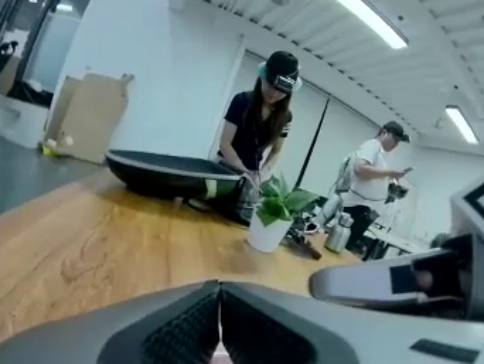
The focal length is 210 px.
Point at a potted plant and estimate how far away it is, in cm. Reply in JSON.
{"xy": [278, 207], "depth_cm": 48.7}
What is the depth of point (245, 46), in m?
2.91
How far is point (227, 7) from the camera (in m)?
2.66
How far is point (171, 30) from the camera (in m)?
2.69
